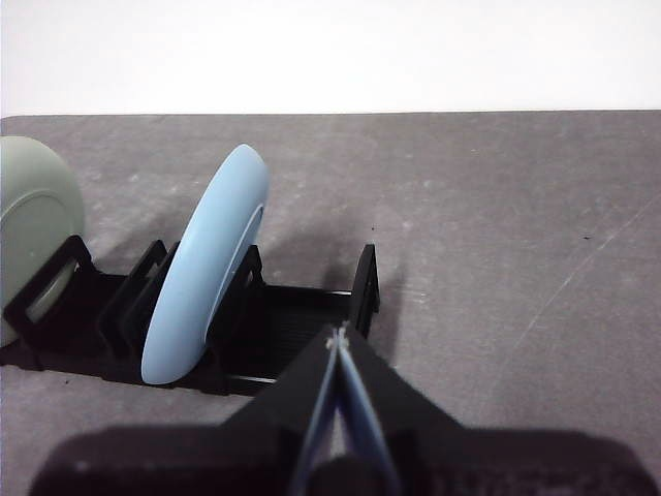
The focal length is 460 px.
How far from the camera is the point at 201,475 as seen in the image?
0.173 feet

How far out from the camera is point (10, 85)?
2.868 ft

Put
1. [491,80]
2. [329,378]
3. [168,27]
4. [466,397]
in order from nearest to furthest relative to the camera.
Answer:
[329,378] → [466,397] → [491,80] → [168,27]

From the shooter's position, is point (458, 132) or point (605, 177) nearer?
point (605, 177)

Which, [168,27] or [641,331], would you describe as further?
[168,27]

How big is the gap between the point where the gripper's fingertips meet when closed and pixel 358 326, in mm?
230

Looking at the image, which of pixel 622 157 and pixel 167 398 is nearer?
pixel 167 398

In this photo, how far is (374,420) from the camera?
8.1 centimetres

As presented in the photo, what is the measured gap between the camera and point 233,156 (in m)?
0.317

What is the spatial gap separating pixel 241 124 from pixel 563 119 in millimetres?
497

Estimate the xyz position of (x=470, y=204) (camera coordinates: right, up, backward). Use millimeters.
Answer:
(156, 51, -553)

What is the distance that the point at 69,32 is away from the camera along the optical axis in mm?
783

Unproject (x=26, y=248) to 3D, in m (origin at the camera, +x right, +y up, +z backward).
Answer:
(-0.274, -0.002, -0.411)

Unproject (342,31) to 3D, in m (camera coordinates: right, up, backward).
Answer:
(0.005, 0.319, -0.692)

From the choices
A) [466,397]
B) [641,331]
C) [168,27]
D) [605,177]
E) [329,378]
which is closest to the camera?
[329,378]

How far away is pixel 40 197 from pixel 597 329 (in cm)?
49.6

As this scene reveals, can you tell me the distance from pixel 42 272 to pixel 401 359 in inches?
13.40

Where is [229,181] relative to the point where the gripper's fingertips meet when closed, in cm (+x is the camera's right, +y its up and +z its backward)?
(-7.1, 6.8, -17.0)

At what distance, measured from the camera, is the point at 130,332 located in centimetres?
37.8

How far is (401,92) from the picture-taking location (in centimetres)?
73.2

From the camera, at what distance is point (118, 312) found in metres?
0.390

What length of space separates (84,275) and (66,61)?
1.731 ft

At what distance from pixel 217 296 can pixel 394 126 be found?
48.1 centimetres

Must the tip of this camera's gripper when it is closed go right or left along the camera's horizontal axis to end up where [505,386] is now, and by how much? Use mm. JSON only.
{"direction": "right", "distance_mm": 134}

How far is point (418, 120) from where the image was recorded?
0.720m

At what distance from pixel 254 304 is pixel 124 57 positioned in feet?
1.891

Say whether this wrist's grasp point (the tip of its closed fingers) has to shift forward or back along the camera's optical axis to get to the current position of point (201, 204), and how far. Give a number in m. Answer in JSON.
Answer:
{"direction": "forward", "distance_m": 0.156}
